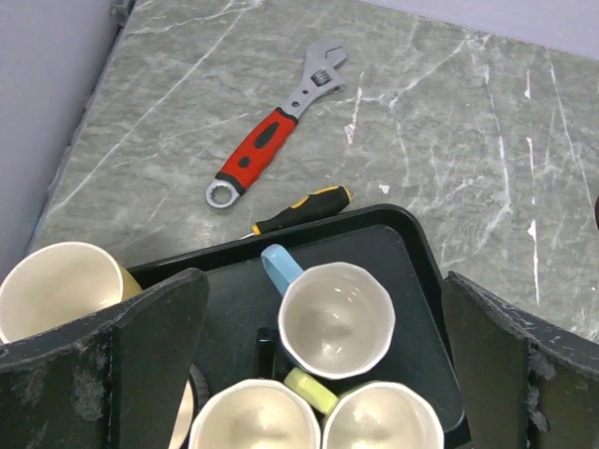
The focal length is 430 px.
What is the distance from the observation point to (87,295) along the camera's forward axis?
36.0cm

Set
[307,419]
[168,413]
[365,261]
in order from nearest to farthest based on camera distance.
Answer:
[168,413]
[307,419]
[365,261]

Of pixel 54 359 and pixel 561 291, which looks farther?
pixel 561 291

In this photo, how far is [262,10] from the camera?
54.4 centimetres

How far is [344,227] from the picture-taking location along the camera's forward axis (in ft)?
1.44

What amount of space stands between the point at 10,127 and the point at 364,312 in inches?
13.57

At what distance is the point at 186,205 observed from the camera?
444 mm

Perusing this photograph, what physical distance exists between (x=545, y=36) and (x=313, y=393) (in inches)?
22.22

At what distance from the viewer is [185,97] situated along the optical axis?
489 mm

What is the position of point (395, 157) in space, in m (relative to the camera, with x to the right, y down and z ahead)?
(0.110, -0.077, 0.484)

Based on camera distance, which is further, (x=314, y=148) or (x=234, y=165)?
(x=314, y=148)

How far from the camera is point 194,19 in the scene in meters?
0.53

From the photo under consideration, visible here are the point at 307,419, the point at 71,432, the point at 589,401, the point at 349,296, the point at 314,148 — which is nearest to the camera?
the point at 589,401

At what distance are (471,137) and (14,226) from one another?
49.3cm

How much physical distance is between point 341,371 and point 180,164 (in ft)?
0.91

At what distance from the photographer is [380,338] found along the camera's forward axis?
307 mm

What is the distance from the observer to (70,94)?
0.48 meters

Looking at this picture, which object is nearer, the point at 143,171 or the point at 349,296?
the point at 349,296

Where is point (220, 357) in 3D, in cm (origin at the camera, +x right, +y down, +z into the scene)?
(-7.0, 12.0, 39.4)

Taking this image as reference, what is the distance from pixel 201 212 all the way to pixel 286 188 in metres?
0.09

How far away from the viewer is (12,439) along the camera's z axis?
0.217 feet

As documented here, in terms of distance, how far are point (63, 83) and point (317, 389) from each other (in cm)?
39.8

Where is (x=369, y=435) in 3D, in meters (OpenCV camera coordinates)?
(0.050, 0.150, 0.299)
